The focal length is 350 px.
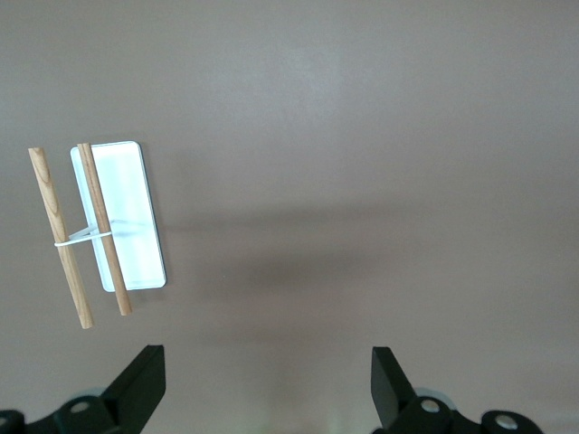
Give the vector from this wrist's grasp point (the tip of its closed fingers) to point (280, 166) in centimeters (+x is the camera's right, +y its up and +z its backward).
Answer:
(-0.7, 14.6, -37.8)

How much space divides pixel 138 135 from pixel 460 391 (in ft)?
2.32

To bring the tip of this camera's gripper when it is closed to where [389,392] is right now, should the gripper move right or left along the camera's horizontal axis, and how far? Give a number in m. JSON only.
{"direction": "right", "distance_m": 0.044}

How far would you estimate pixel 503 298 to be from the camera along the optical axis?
0.59m

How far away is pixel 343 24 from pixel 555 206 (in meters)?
0.44

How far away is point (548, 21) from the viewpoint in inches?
19.37

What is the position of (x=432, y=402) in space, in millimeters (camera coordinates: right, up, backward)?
(42, -54, -103)

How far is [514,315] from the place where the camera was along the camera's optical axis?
59.9 cm

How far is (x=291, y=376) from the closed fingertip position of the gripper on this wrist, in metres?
0.52

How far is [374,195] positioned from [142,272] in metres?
0.40

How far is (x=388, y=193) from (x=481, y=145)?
0.16 metres

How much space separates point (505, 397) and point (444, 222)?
1.187ft

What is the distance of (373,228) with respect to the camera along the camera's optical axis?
56.5 cm

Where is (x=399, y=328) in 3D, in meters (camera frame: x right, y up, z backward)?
(0.186, -0.187, -0.607)

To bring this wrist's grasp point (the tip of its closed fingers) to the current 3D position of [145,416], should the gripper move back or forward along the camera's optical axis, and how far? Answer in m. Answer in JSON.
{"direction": "back", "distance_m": 0.035}

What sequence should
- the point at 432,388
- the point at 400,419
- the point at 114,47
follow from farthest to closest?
the point at 432,388 > the point at 114,47 > the point at 400,419

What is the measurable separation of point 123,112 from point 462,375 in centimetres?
72.4

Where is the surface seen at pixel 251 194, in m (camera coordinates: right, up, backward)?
(-0.065, 0.041, -0.553)

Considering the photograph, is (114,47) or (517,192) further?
(517,192)

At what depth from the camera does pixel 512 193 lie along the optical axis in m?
0.55

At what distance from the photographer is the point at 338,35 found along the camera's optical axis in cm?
49.8

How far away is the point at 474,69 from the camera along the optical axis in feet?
1.67

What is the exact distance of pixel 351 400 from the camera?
0.64 m

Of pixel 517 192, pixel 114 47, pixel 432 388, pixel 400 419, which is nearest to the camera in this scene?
pixel 400 419

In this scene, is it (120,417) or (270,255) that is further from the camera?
(270,255)

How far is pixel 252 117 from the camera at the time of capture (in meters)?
0.53
